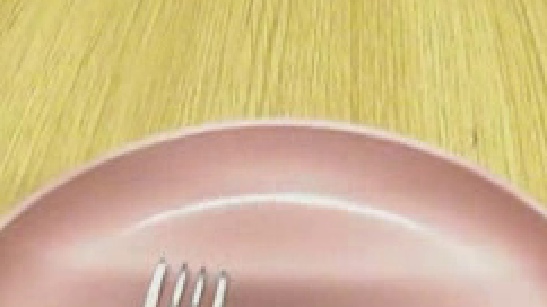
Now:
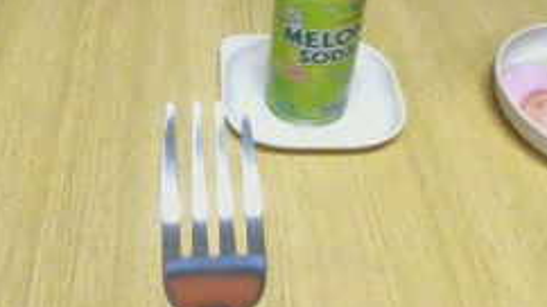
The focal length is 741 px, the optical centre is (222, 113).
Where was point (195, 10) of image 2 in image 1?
out of view
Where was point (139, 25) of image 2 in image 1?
out of view
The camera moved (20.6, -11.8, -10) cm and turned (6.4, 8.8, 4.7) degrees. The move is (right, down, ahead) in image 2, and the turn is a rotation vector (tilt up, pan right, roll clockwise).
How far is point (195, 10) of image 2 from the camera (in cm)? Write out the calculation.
In image 1: out of view, so can't triangulate
Depth by eye ≈ 68.7 cm
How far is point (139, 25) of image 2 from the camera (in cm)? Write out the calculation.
In image 1: out of view, so can't triangulate
Depth by eye ≈ 66.2 cm
